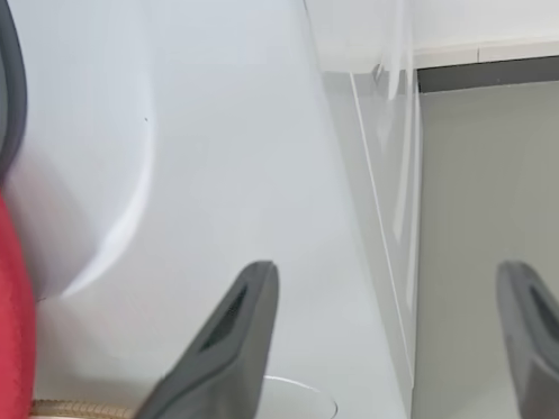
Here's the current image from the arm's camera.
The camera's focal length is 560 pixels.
Need the farther of point column 26, row 64 and point column 219, row 78 from the camera.
[A] point column 26, row 64
[B] point column 219, row 78
[A] point column 26, row 64
Point column 212, row 84 vs point column 70, row 327, which is nearer the lens?
[A] point column 212, row 84
[B] point column 70, row 327
[A] point column 212, row 84
Which is further off, point column 217, row 234 or point column 404, row 199?
[A] point column 404, row 199
[B] point column 217, row 234
[A] point column 404, row 199
what is distance between point column 21, row 252 and point column 217, row 234
[A] 34.0 centimetres
[B] 10.7 centimetres
[C] 15.7 centimetres
[D] 23.1 centimetres
[C] 15.7 centimetres
Distance of point column 21, row 252 from the lens?
[A] 306.0 centimetres
[B] 155.0 centimetres
[C] 39.8 centimetres
[D] 78.6 centimetres
[C] 39.8 centimetres
